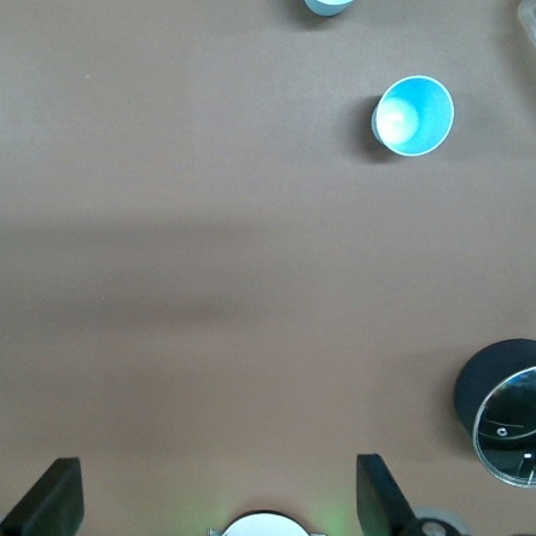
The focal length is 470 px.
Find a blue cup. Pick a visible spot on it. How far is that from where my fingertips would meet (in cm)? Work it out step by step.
Where the fingertips would meet: pixel (221, 461), depth ≈ 16.4 cm
Blue cup: pixel (413, 115), depth ≈ 53.6 cm
Forward = object depth − fingertip depth = 53.6 − 16.4 = 37.2 cm
Right of the fingertips ≈ 19.7 cm
Down from the fingertips ≈ -26.3 cm
Distance = √(forward² + right² + down²) = √(37.2² + 19.7² + (-26.3)²) = 49.6 cm
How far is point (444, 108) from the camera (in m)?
0.498
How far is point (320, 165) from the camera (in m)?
0.566
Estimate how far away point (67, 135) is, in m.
0.575
